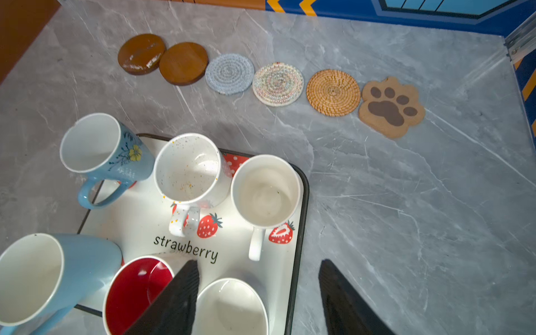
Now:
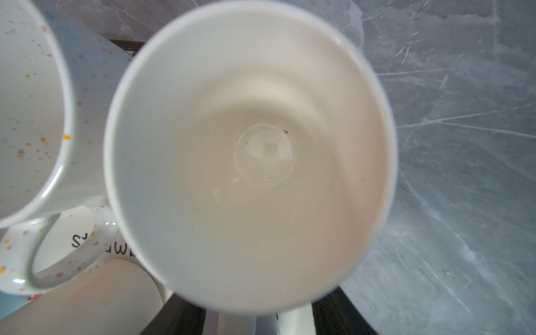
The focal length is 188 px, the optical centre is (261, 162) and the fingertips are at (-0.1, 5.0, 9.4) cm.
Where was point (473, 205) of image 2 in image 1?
[368, 239]
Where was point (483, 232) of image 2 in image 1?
[375, 255]
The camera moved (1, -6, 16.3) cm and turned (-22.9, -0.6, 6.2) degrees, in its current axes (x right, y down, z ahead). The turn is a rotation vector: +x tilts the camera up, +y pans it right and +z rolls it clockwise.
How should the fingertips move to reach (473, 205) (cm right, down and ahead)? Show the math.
In image 1: (368, 239)
Lens distortion: small
Without the rotation = (368, 239) rotated by (22.9, 0.6, -6.2) degrees = (367, 149)
Shift in x = 367 - 473 = -106 px
Pixels from centre = 367 - 261 = 106 px
Depth = (focal length · move right - pixels from centre · move ahead) / shift = (188 · 1 - 106 · 16.3) / (-106) = (188 - 1727.8) / (-106) = -1539.8 / (-106) = 14.5 cm
Right of the camera ≈ 16.4 cm
Down from the camera ≈ 3.1 cm
From the fingertips = (right, down, depth) - fingertips = (16.4, 3.1, 14.5) - (-0.1, 5.0, 9.4) = (16.5, -1.9, 5.1) cm
Is that point where the fingertips would close? no
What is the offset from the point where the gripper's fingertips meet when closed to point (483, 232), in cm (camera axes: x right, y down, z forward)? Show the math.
In image 1: (375, 255)
Lens distortion: small
Without the rotation = (375, 255) rotated by (22.9, 0.6, -6.2) degrees = (372, 162)
Shift in x = 372 - 483 = -111 px
Pixels from centre = 372 - 261 = 111 px
Depth = (focal length · move right - pixels from centre · move ahead) / shift = (188 · 1 - 111 · 16.3) / (-111) = (188 - 1809.3) / (-111) = -1621.3 / (-111) = 14.6 cm
Right of the camera ≈ 17.2 cm
Down from the camera ≈ 5.1 cm
From the fingertips = (right, down, depth) - fingertips = (17.2, 5.1, 14.6) - (-0.1, 5.0, 9.4) = (17.3, 0.1, 5.2) cm
Is that point where the fingertips would close? no
